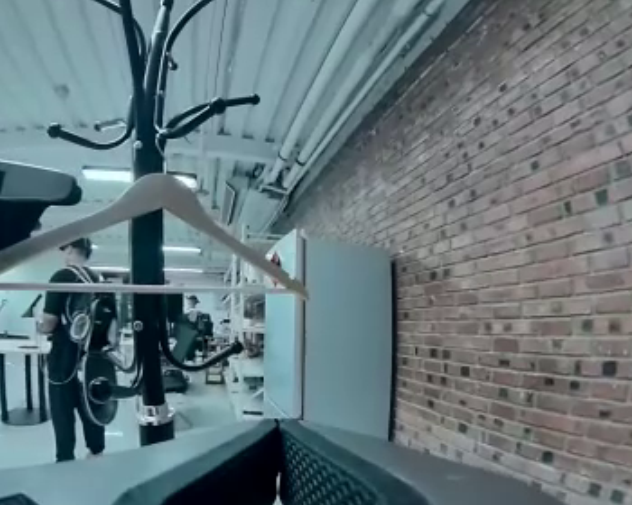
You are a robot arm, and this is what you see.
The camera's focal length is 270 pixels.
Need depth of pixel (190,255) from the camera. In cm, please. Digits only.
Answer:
407.8
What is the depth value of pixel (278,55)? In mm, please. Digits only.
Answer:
1781
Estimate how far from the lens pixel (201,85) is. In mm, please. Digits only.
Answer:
1955
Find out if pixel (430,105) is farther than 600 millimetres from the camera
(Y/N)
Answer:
Y.
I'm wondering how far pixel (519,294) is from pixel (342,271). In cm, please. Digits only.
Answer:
75.0
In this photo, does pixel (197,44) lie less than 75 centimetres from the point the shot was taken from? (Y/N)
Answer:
N.
